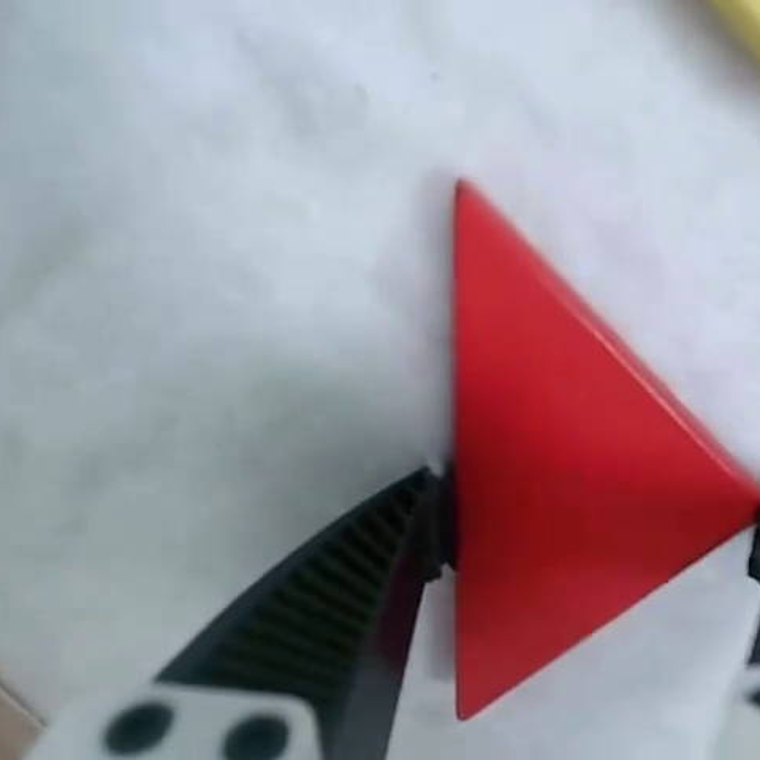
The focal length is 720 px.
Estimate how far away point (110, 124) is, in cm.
9.7
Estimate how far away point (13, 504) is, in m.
0.130
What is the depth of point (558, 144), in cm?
9.3
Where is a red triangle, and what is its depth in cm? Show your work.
Position in the image: (597, 490)
Endpoints: (455, 451), (721, 449)
Size in pixels = √((721 − 455)² + (451 − 449)²) = 266 px
Real size ≈ 4.0 cm
Depth = focal length × real size ÷ size in pixels = 720 × 4.0 ÷ 266 = 10.8 cm
